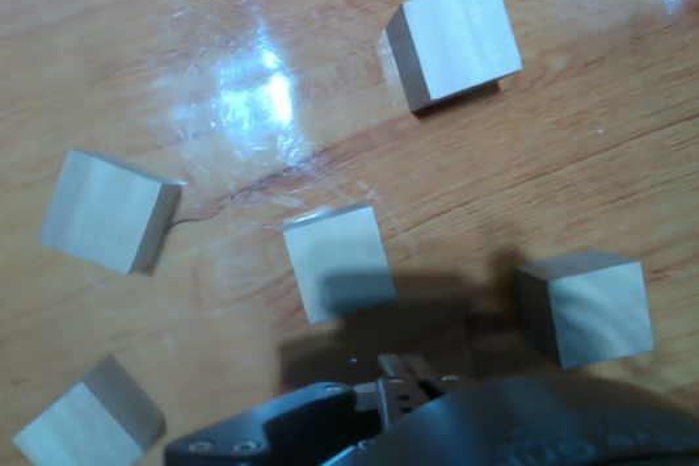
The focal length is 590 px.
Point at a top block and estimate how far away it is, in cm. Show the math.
Position in the image: (449, 30)
Edges: (395, 60), (510, 24)
Apparent size = √((510 − 395)² + (60 − 24)²) = 121 px
Physical size ≈ 7.6 cm
Distance from the camera = focal length × physical size ÷ apparent size = 590 × 7.6 ÷ 121 = 37.1 cm
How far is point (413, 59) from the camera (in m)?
0.367
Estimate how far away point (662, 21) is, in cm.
41.6
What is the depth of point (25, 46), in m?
0.406
